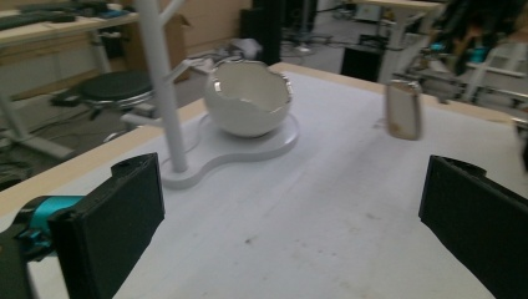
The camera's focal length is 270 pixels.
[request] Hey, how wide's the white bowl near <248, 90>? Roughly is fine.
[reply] Probably around 0.13 metres.
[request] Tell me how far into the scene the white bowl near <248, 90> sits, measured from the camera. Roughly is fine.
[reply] Close to 0.46 metres.
